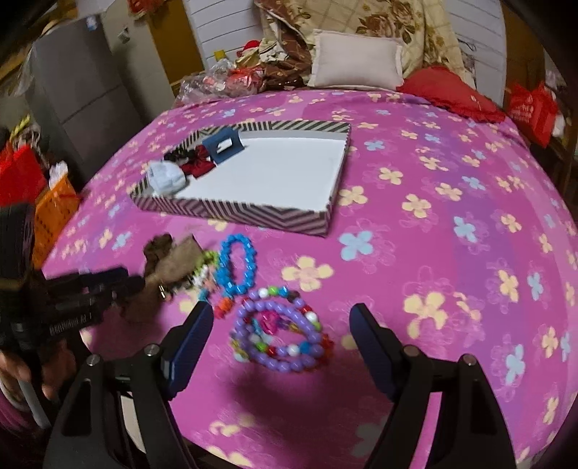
The photo places the spot at pixel (304,132) at a depth of 359 mm.
In camera coordinates, the spot at pixel (208,196) has a depth of 315 mm.
The camera is separated from the spot at pixel (322,165) by 306 mm.
Seen from the camera, the spot at pixel (401,205) lies at a depth of 235 mm.
The actual distance between the spot at pixel (208,196) and the spot at pixel (278,351) is close to 246 mm.
Measured from the camera, the spot at pixel (278,351) is 159 mm away.
